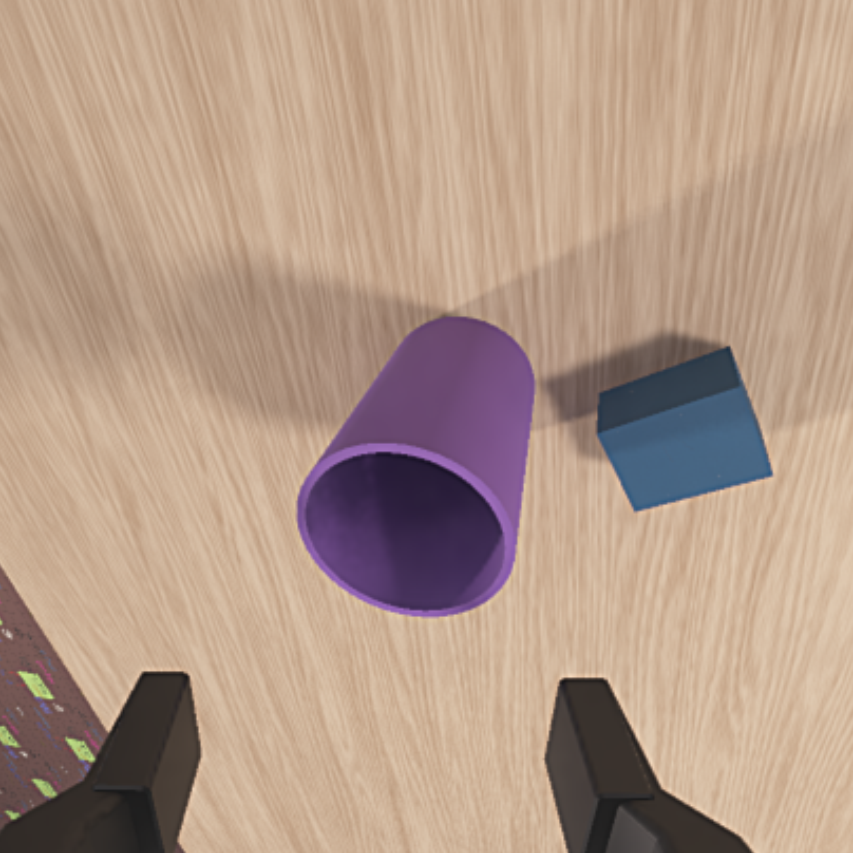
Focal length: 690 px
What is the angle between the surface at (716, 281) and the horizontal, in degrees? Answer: 0°
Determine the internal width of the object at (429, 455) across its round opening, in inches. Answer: 2 inches
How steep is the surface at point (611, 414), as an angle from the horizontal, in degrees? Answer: 90°
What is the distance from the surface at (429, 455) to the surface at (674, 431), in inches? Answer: 3 inches
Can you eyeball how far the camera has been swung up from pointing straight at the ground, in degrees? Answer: 34°
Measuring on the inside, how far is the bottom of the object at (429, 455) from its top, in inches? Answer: 3 inches
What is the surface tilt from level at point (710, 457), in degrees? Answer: 0°
